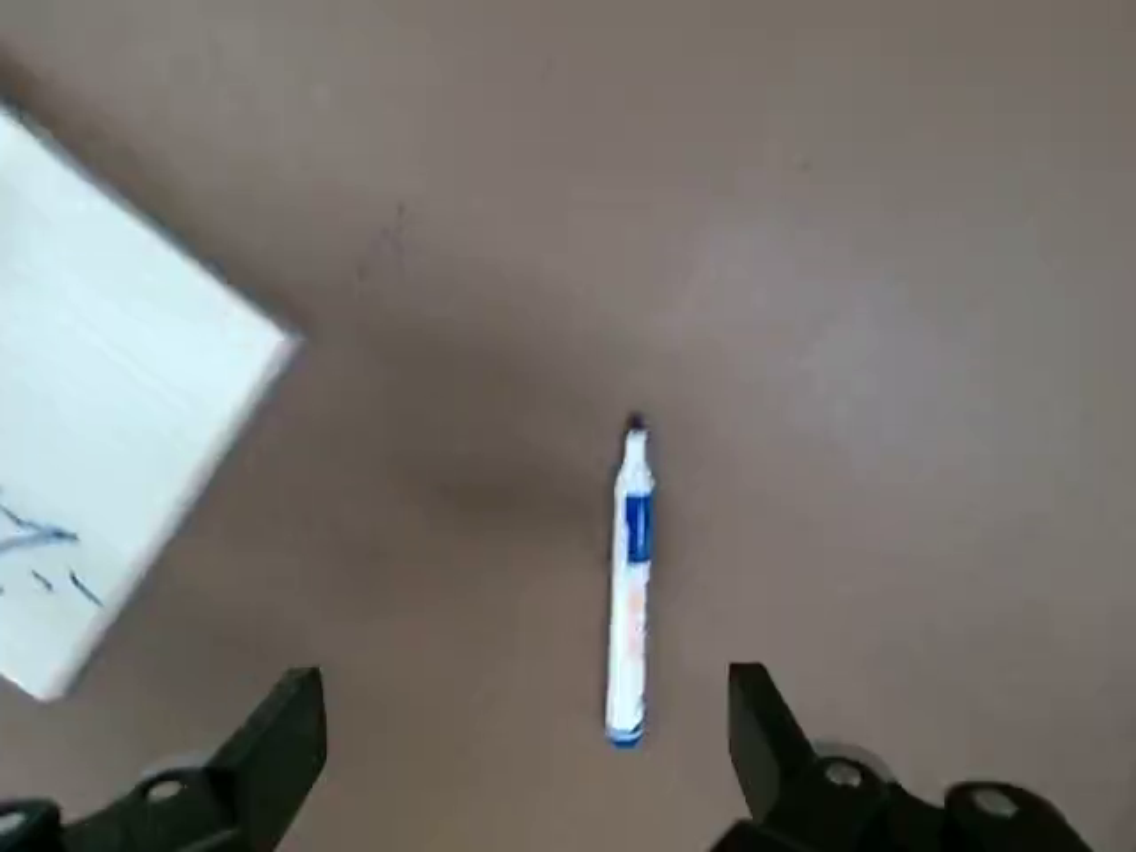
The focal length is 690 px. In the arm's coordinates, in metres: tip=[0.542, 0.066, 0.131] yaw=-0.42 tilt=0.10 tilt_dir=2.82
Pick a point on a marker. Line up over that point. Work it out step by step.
Marker: at (627, 584)
Going straight down, the gripper lands at: (582, 524)
Offset right in the image ≈ 0.018 m
Offset up in the image ≈ -0.021 m
Image right, in the arm's axes = (cos(yaw), sin(yaw)) = (cos(-0.42), sin(-0.42)) = (0.913, -0.408)
Image up, in the arm's axes = (-sin(yaw), cos(yaw)) = (0.408, 0.913)
Move = offset right × image right + offset up × image up = 0.018 × (0.913, -0.408) + (-0.021) × (0.408, 0.913) = (0.008, -0.027) m
Goal = tip + move = (0.542, 0.066) + (0.008, -0.027) = (0.550, 0.039) m
Distance to move = √(0.008² + (-0.027)²) = 0.028 m
Lined up before the move (within 0.02 m)? 0.028 ≥ 0.02, so no
